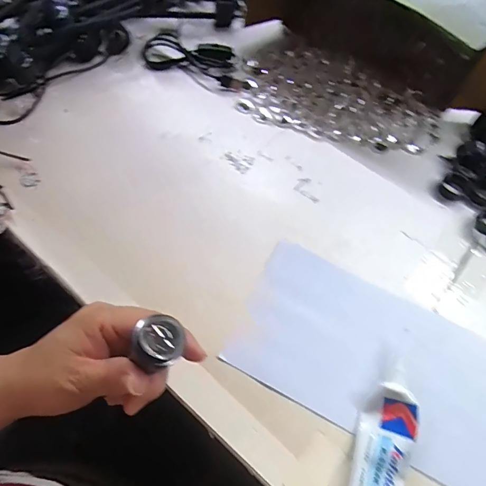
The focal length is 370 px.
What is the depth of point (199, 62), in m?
0.42
